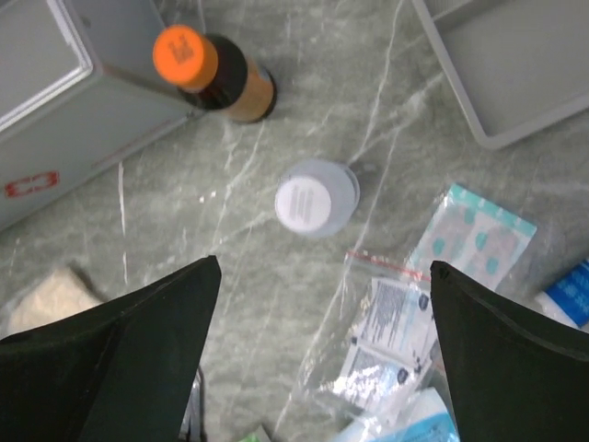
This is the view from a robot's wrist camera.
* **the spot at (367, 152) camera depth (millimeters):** 284
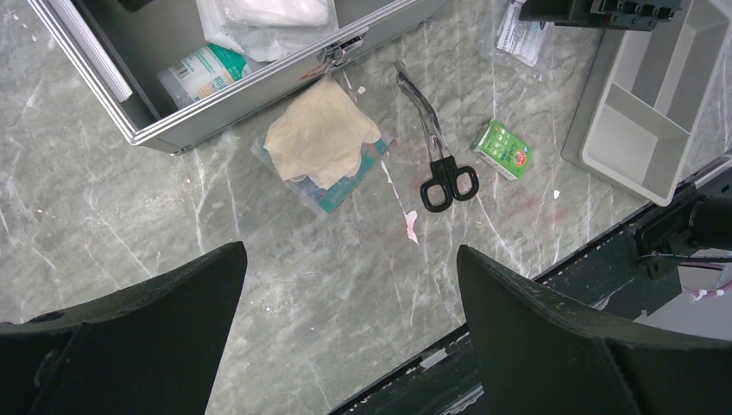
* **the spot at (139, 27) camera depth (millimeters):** 271
